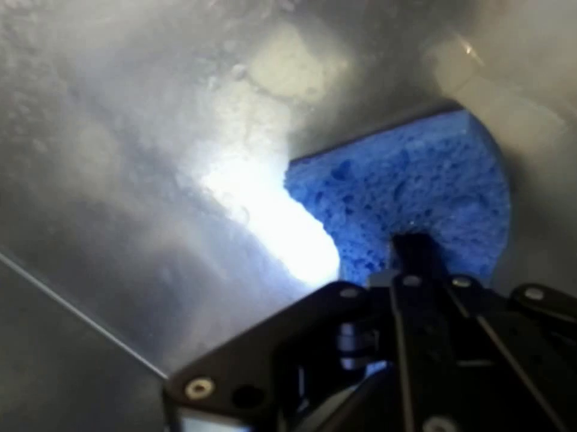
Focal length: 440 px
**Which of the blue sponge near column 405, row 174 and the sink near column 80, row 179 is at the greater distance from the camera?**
sink

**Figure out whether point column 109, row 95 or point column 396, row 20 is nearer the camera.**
point column 396, row 20

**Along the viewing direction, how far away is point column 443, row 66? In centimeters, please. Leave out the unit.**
14.4

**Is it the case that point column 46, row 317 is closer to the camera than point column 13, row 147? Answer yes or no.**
No.

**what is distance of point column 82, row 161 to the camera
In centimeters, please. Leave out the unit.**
17.6

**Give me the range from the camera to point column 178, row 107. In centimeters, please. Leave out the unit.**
16.1

